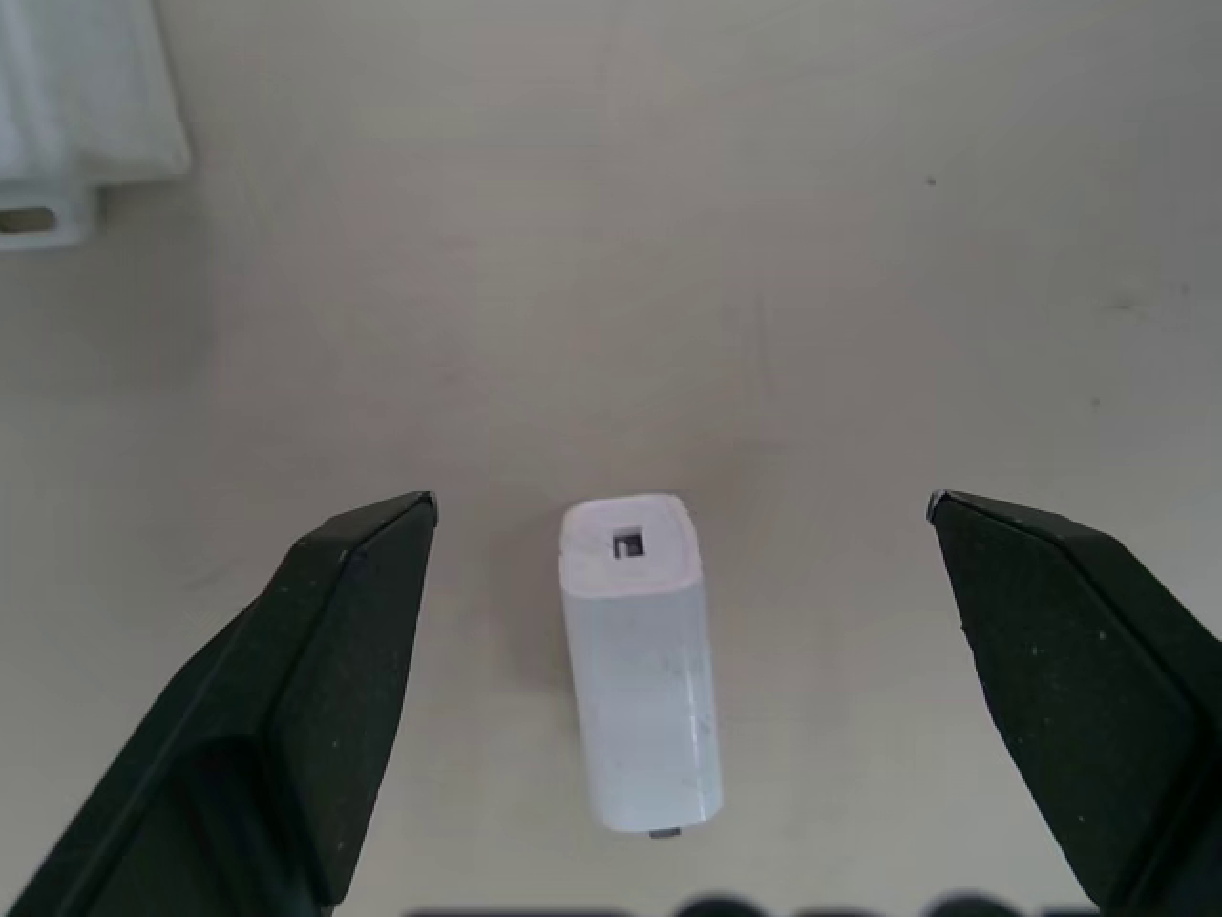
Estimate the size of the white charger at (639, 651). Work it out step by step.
Physical size ≈ 5.8 cm
Edges: (623, 498), (659, 836)
Size in the image = √((659 − 623)² + (836 − 498)²) = 340 px
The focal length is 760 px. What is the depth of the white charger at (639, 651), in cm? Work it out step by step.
Depth = focal length × physical size / size in the image = 760 × 5.8 / 340 = 13.0 cm
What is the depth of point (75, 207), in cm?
11.2
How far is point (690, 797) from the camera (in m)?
0.126
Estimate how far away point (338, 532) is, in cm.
7.9
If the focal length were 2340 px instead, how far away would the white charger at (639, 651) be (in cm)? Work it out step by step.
Depth = focal length × physical size / size in the image = 2340 × 5.8 / 340 = 39.9 cm
